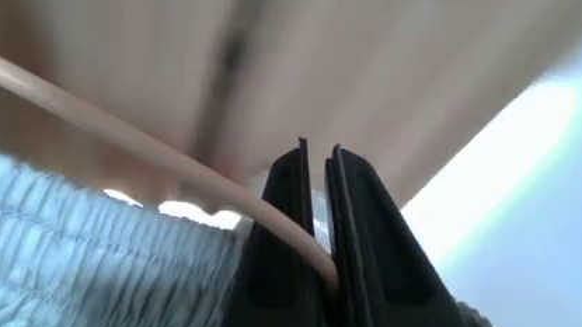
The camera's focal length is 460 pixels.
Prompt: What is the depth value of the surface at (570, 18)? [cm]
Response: 94.2 cm.

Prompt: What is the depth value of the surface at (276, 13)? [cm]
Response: 88.2 cm.

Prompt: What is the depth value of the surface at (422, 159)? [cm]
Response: 127.7 cm.

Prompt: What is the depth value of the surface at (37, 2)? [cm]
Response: 75.1 cm.

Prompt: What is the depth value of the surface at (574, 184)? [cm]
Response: 91.7 cm.

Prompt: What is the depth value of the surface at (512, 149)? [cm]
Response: 105.7 cm.

